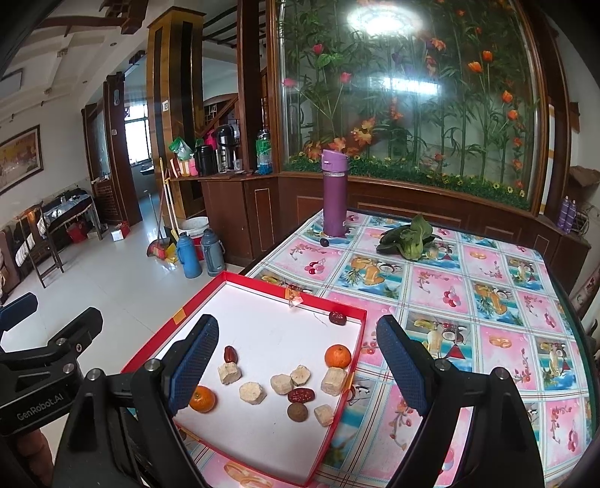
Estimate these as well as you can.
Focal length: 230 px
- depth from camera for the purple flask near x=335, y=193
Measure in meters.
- 0.549 m.
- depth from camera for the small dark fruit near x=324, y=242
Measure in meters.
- 0.551 m.
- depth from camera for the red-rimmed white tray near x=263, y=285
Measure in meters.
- 0.382 m.
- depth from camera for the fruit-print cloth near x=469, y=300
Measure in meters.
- 0.347 m.
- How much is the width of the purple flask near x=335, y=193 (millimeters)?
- 58 mm.
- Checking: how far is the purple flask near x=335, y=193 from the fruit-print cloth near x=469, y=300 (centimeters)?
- 39.2 cm.
